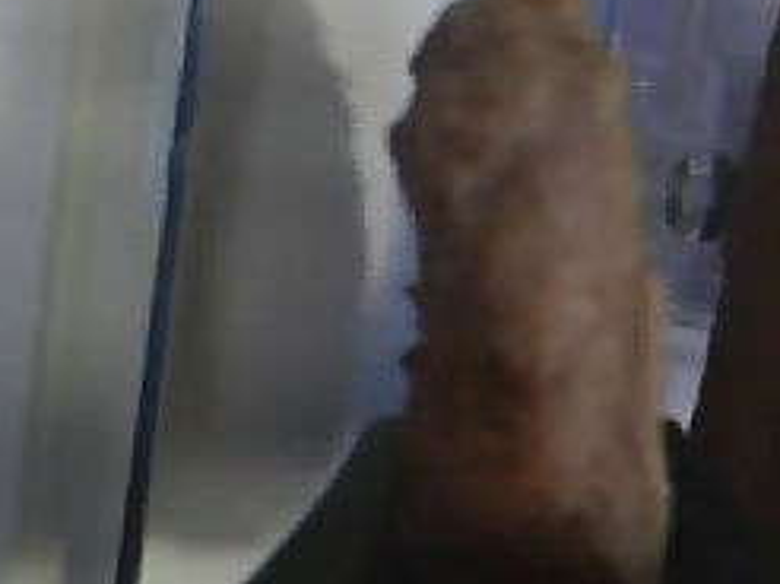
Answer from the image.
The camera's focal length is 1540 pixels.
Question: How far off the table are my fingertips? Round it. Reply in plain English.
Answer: I'd estimate 0.10 metres.

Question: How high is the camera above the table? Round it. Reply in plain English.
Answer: The camera is at 0.22 metres.

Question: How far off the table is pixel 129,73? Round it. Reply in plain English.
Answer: Its height is 0.00 metres.

